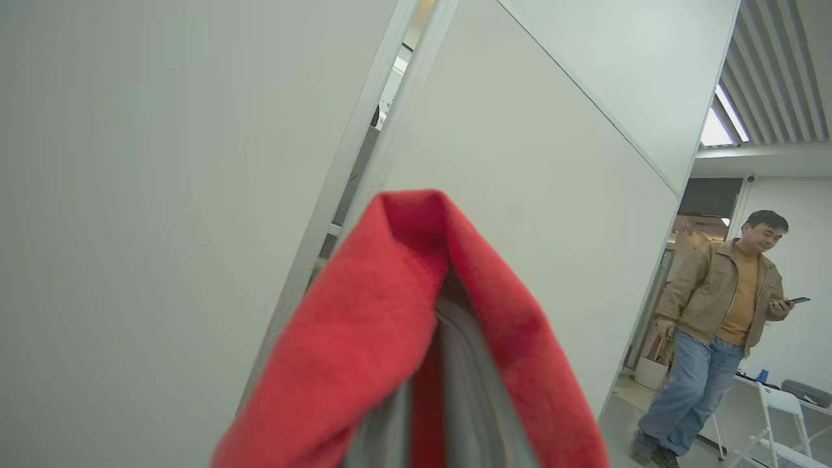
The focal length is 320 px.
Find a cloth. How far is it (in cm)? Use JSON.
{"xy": [735, 327], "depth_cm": 180.2}
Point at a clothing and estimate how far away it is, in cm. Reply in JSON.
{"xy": [706, 363], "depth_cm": 179.6}
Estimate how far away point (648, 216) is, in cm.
94.4
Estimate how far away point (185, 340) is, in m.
0.416
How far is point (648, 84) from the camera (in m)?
0.794
